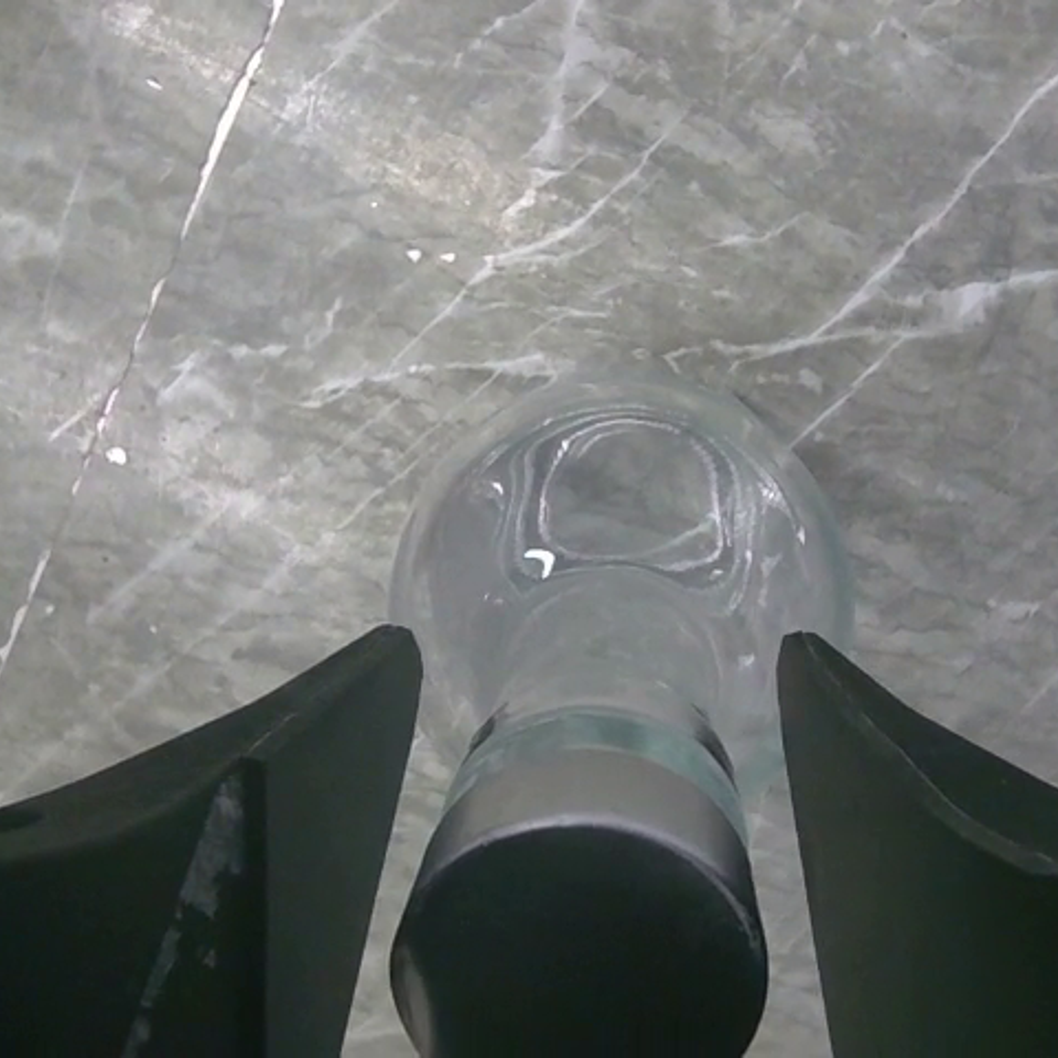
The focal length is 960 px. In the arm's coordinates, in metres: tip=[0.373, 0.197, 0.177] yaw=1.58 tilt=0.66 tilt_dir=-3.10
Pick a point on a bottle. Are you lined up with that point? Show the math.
Bottle: at (620, 556)
Going straight down, the gripper lands at: (591, 644)
Error right in the picture ≈ -0.003 m
Error up in the picture ≈ -0.028 m, ignoring height (the point only appears above the landing spot because of the viewpoint)
Picture right, in the arm's axes = (cos(yaw), sin(yaw)) = (cos(1.58), sin(1.58)) = (-0.009, 1.000)
Picture up, in the arm's axes = (-sin(yaw), cos(yaw)) = (-1.000, -0.009)
Move = error right * picture right + error up * picture up = -0.003 * (-0.009, 1.000) + (-0.028) * (-1.000, -0.009) = (0.028, -0.003) m
New position = tip + move = (0.373, 0.197) + (0.028, -0.003) = (0.401, 0.194) m
Distance to move = sqrt(0.028^2 + (-0.003)^2) = 0.028 m
Lined up (within 0.02 m)? 0.028 >= 0.02, so no
